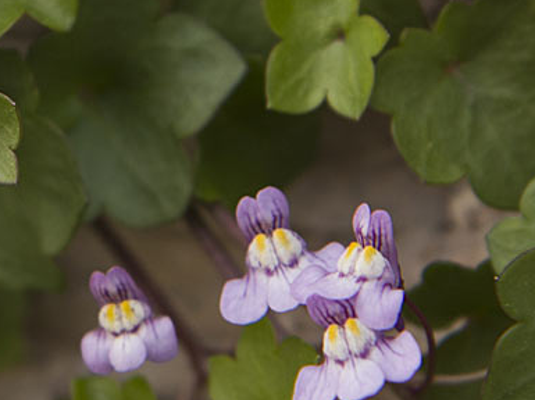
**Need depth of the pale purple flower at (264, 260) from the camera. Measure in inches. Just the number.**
6

